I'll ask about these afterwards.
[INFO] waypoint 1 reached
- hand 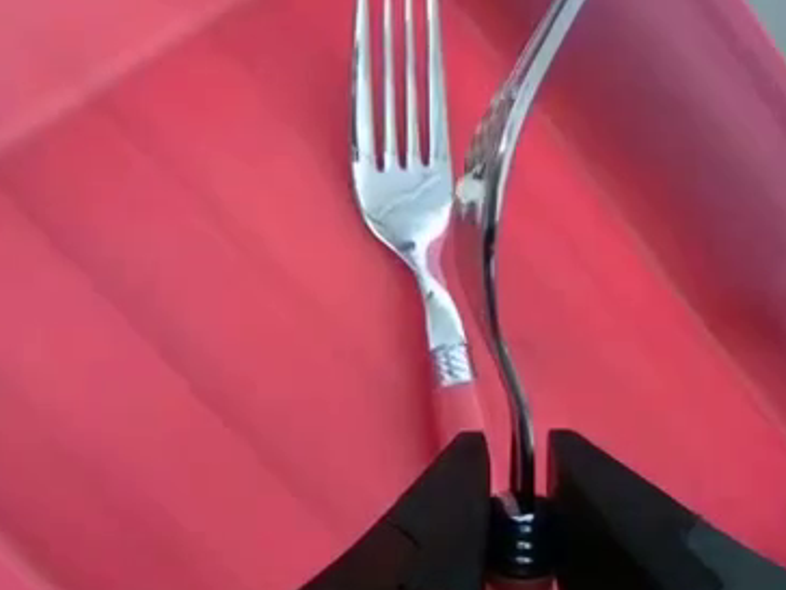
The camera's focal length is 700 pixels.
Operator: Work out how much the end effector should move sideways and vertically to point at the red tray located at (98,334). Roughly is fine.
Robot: Left: 9 centimetres / up: 0 centimetres.
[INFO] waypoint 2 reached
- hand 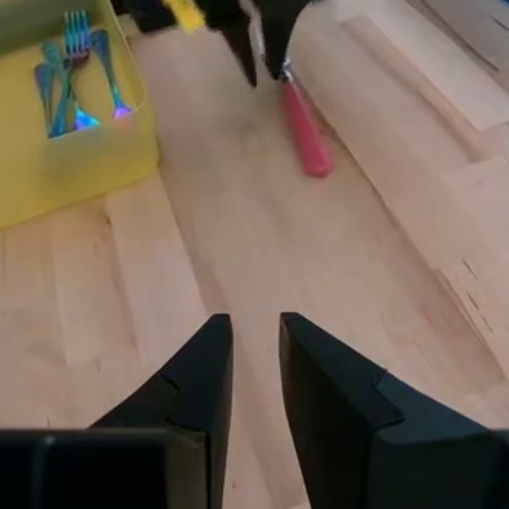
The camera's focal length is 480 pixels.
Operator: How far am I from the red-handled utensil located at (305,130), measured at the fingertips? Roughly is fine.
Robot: 29 centimetres.
